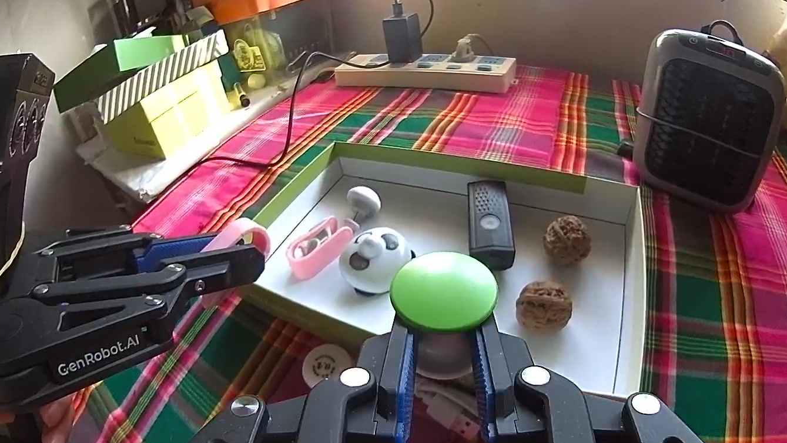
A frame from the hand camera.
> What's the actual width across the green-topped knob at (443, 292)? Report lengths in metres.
Roughly 0.032 m
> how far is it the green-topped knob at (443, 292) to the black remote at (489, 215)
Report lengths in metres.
Roughly 0.123 m
